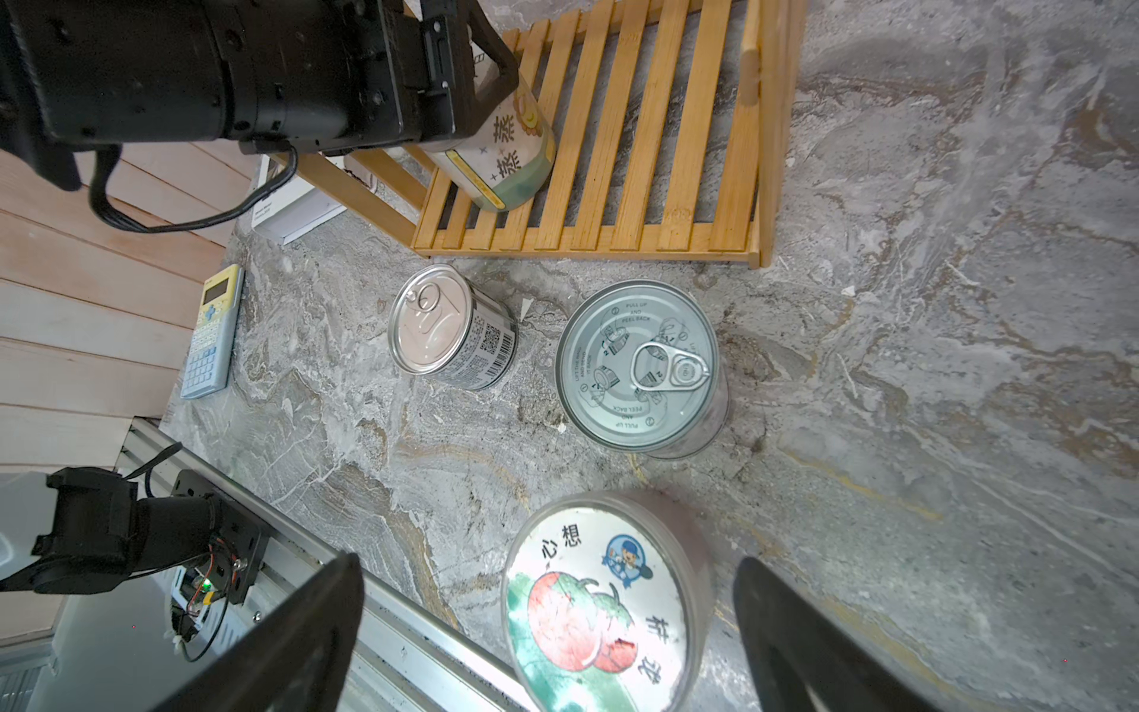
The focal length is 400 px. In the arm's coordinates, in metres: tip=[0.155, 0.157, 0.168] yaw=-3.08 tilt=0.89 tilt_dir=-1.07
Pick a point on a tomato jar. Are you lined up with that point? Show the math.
Tomato jar: at (595, 607)
Where the gripper would land if it went straight down: (636, 543)
Offset right in the picture ≈ -0.018 m
Offset up in the picture ≈ -0.023 m
Picture right, in the arm's axes = (cos(yaw), sin(yaw)) = (cos(-3.08), sin(-3.08)) = (-0.998, -0.062)
Picture up, in the arm's axes = (-sin(yaw), cos(yaw)) = (0.062, -0.998)
Move = offset right × picture right + offset up × picture up = -0.018 × (-0.998, -0.062) + (-0.023) × (0.062, -0.998) = (0.017, 0.024) m
Target = tip + move = (0.155, 0.157) + (0.017, 0.024) = (0.172, 0.181) m
Distance to move = √(0.017² + 0.024²) = 0.029 m
Lined up (within 0.02 m)? 0.029 ≥ 0.02, so no
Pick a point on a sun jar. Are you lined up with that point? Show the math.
Sun jar: at (502, 158)
Where the gripper would land if it went straight down: (636, 543)
Offset right in the picture ≈ -0.084 m
Offset up in the picture ≈ 0.222 m
Picture right, in the arm's axes = (cos(yaw), sin(yaw)) = (cos(-3.08), sin(-3.08)) = (-0.998, -0.062)
Picture up, in the arm's axes = (-sin(yaw), cos(yaw)) = (0.062, -0.998)
Move = offset right × picture right + offset up × picture up = -0.084 × (-0.998, -0.062) + 0.222 × (0.062, -0.998) = (0.098, -0.216) m
Target = tip + move = (0.155, 0.157) + (0.098, -0.216) = (0.253, -0.059) m
Distance to move = √(0.098² + (-0.216)²) = 0.237 m
Lined up (within 0.02 m)? 0.237 ≥ 0.02, so no
